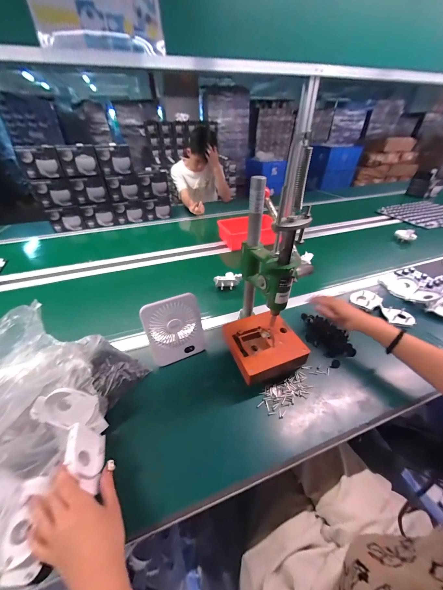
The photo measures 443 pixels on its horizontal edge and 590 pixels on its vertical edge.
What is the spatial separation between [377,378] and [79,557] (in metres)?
0.591

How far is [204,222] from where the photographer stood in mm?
1348

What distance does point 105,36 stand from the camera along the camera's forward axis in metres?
0.545

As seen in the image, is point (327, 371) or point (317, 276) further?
point (317, 276)

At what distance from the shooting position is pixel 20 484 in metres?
0.314

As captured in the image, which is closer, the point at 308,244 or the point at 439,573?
the point at 439,573

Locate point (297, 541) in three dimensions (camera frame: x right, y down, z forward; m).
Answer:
(0.140, 0.452, 0.386)

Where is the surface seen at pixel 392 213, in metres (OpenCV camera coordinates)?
(1.022, -0.486, 1.256)

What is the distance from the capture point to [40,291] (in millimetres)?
803

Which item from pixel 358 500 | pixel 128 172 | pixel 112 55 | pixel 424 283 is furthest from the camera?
pixel 128 172

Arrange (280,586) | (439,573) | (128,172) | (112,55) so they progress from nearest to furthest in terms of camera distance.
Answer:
(439,573) < (280,586) < (112,55) < (128,172)

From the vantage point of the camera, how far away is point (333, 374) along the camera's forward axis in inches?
19.19

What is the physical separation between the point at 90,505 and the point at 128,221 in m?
1.314

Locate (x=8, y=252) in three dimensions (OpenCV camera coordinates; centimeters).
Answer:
(-107.5, -21.2, 106.0)

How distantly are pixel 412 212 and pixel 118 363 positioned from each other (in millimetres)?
1687

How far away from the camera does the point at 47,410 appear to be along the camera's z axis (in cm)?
38.1

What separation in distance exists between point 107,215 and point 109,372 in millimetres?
1087

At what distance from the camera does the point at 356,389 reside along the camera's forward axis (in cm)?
46.3

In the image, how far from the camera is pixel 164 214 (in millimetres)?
1346

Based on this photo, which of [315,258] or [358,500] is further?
[315,258]

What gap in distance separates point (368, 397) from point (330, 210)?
1.573 meters

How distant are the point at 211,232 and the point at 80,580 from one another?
4.484 ft

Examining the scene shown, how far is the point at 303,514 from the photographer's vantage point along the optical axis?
0.426 meters
